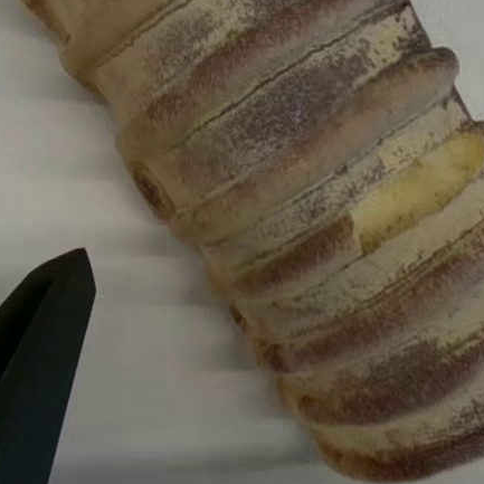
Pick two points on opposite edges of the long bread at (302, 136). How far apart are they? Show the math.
True span ≈ 6.2 cm
Edge pixels: (164, 223), (444, 48)
Span in pixels = √((444 - 164)² + (223 - 48)²) = 330 px
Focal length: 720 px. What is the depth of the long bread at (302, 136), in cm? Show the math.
Distance = focal length · true span / span in pixels = 720 · 6.2 / 330 = 13.5 cm
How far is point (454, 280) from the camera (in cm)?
13.2
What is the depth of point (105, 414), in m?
0.156
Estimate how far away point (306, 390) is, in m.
0.145
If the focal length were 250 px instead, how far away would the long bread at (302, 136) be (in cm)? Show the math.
Distance = focal length · true span / span in pixels = 250 · 6.2 / 330 = 4.7 cm
